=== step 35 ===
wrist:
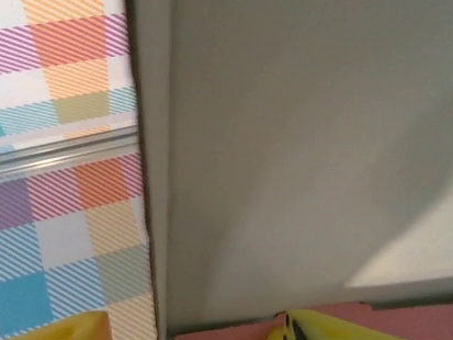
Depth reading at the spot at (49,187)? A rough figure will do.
769 millimeters
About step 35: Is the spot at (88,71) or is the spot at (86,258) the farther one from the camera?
the spot at (86,258)
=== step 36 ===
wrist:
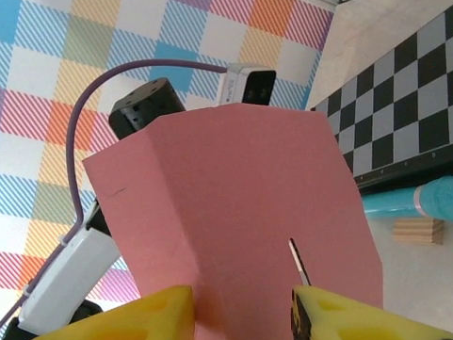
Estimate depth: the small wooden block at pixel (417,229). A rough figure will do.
409 millimeters
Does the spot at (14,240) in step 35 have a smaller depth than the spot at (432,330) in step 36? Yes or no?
no
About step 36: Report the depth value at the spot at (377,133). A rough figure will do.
475 millimeters
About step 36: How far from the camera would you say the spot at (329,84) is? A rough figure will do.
723 millimeters
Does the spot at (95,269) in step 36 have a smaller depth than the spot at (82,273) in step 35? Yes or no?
yes
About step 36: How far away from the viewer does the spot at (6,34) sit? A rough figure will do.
715 millimeters
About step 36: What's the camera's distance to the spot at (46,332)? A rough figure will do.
454 millimeters
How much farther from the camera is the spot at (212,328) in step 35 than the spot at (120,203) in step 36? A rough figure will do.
50 millimeters
